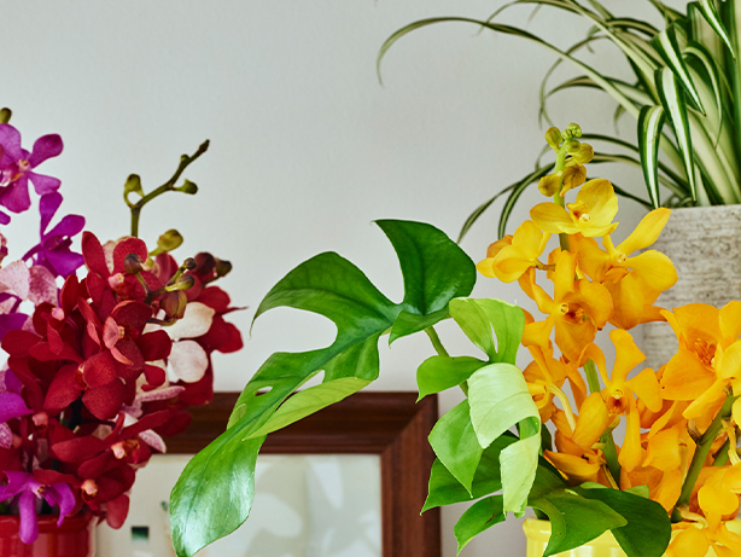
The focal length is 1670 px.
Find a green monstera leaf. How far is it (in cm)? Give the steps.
Location: (337, 364)
Endpoints: (173, 538), (438, 231)
Span in pixels = sqrt((438 - 173)^2 + (538 - 231)^2) = 406 px
Physical span: about 19.3 cm
Depth = focal length * physical span / span in pixels = 1670 * 19.3 / 406 = 79.4 cm
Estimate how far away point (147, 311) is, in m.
0.862
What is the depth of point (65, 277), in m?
0.905
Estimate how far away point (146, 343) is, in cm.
87.0
